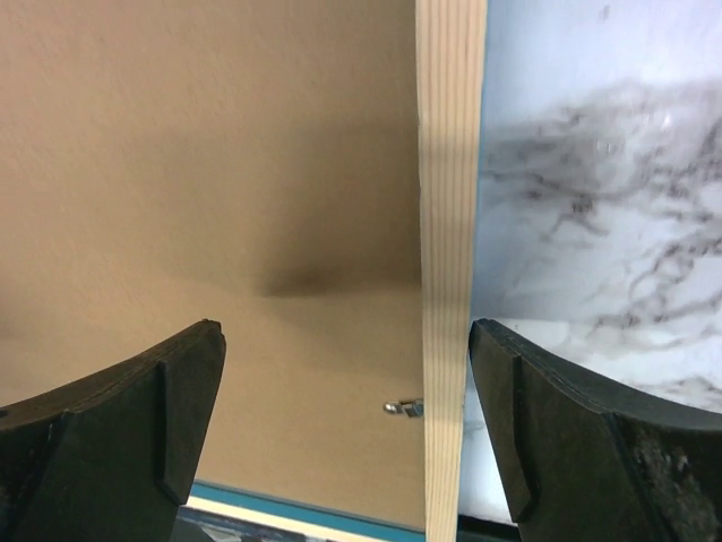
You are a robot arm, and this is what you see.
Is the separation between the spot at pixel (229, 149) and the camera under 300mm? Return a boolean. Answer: True
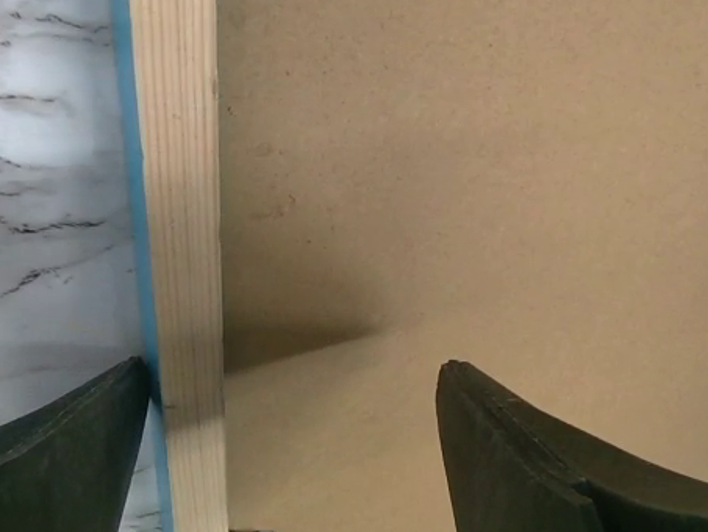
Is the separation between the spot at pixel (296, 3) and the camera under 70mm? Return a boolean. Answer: False
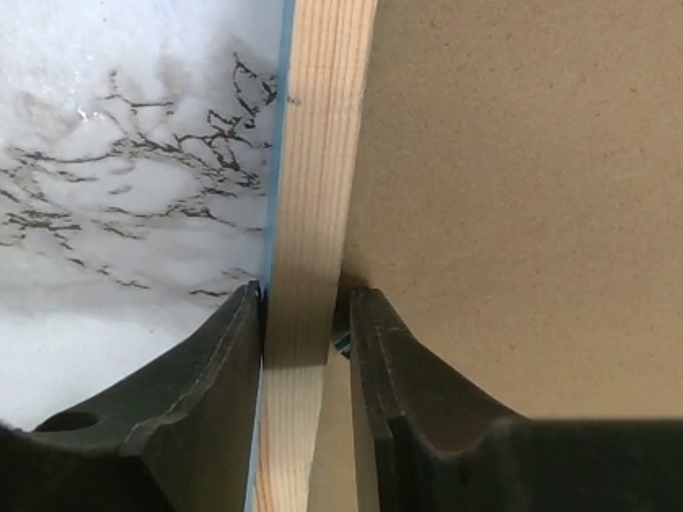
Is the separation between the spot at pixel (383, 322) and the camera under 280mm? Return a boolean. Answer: True
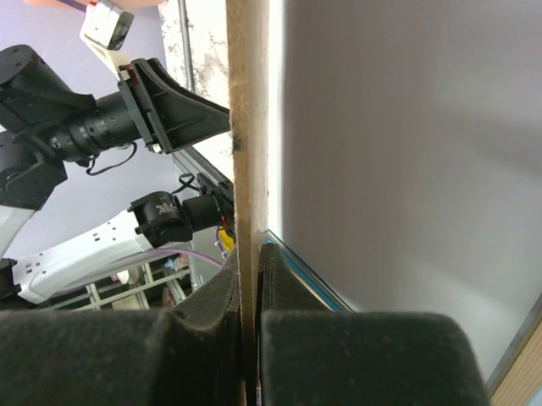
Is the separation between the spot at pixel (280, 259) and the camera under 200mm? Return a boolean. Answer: True
